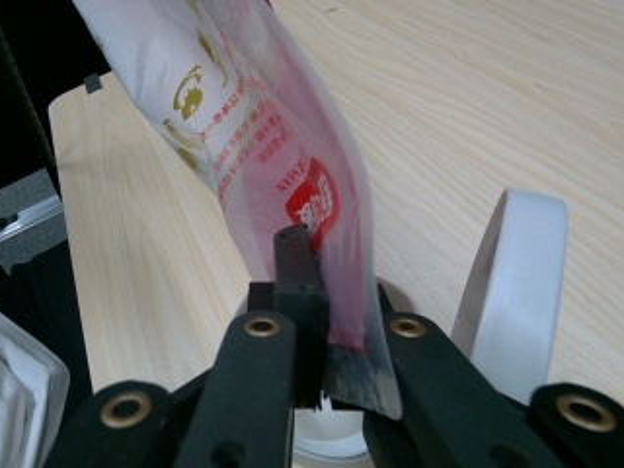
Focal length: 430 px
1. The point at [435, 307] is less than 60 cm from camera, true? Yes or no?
yes
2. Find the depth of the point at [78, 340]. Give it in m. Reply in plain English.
The point at [78, 340] lies at roughly 0.388 m from the camera.
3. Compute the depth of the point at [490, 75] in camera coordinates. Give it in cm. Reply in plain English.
The point at [490, 75] sits 40.2 cm from the camera.
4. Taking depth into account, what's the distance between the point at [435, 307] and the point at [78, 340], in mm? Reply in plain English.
Between the point at [435, 307] and the point at [78, 340], the distance is 327 mm.
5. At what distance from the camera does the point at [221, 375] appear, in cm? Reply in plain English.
The depth of the point at [221, 375] is 6.0 cm.
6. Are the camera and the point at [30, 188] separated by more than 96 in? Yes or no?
no
